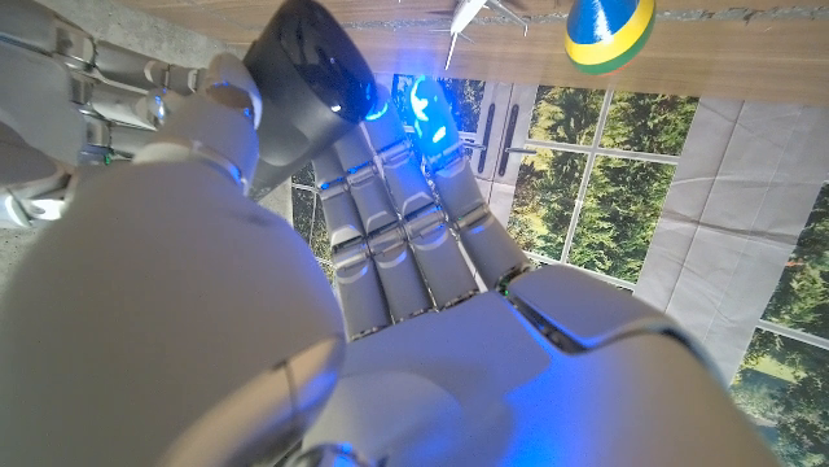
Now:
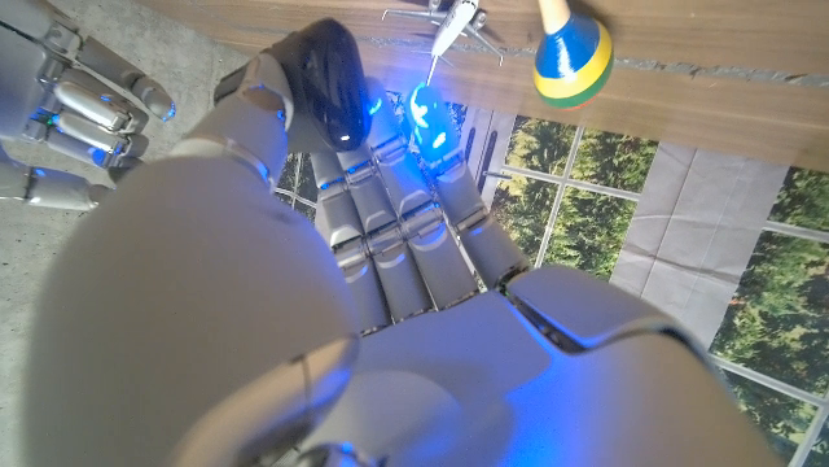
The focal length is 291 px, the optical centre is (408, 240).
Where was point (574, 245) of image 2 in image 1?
[607, 217]
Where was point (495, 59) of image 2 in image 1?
[518, 28]
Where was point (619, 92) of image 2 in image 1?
[656, 49]
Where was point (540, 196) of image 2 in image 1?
[568, 168]
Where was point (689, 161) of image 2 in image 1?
[736, 115]
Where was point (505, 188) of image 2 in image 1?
[530, 164]
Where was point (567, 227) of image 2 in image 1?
[599, 198]
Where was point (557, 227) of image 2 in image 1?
[588, 199]
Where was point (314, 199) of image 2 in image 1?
hidden
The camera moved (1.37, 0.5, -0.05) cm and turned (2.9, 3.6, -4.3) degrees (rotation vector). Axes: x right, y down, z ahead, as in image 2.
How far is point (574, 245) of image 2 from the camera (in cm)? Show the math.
In image 1: (607, 217)
Lens distortion: small
With the camera's turn undone = (607, 217) rotated by (-2.9, -3.6, 4.3) degrees = (582, 246)
Disparity in x = 582 - 574 = 8 px, too small to triangulate
Depth by eye: about 52.1 cm
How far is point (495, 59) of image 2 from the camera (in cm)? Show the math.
In image 1: (518, 28)
Lens distortion: small, but non-square pixels can throw off triangulation
Depth by eye: about 33.8 cm
